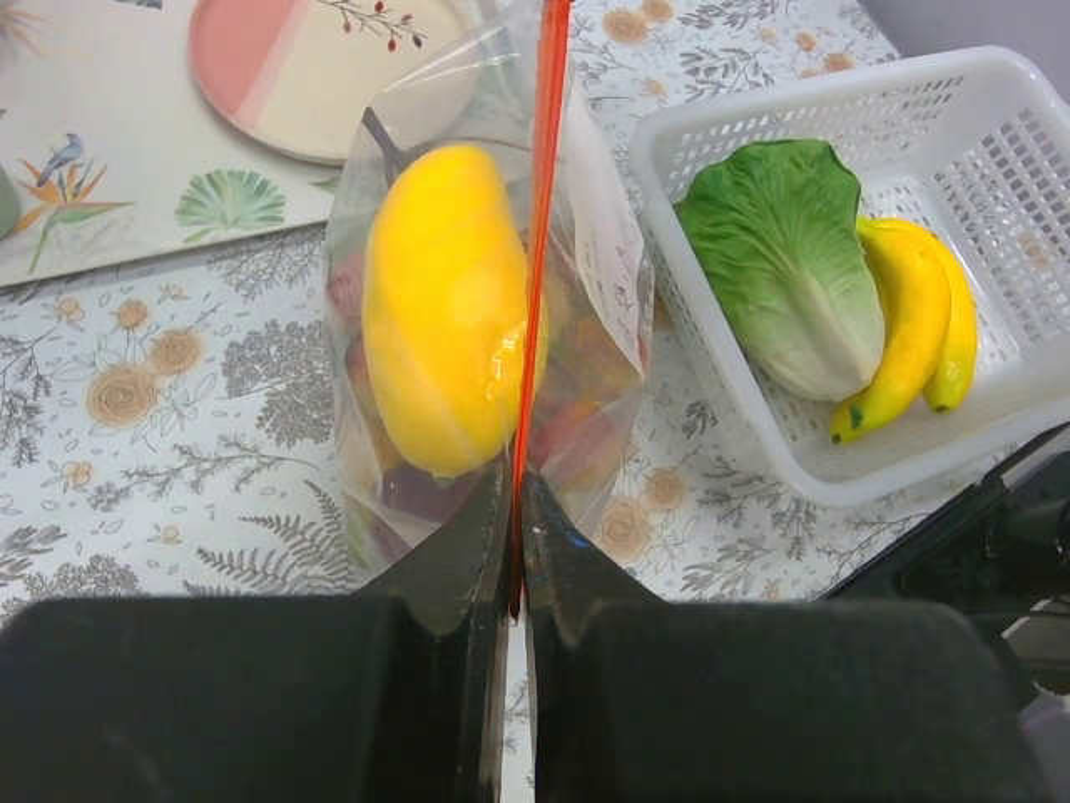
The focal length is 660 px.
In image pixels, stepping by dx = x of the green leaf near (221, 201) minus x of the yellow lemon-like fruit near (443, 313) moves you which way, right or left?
left
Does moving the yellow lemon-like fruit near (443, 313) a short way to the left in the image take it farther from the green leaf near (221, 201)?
no
